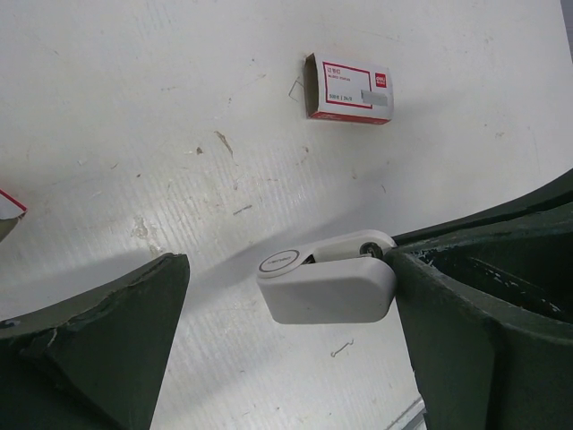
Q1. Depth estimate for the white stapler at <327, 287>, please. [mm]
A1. Approximately 144 mm.

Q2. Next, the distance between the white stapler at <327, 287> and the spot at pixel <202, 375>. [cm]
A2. Somewhere around 9.9 cm.

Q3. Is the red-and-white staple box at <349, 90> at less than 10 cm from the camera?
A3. No

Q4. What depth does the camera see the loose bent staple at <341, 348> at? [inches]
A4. Close to 9.5 in.

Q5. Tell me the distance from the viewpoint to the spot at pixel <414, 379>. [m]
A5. The depth is 0.276 m.

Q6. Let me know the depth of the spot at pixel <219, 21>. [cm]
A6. Around 20.5 cm.

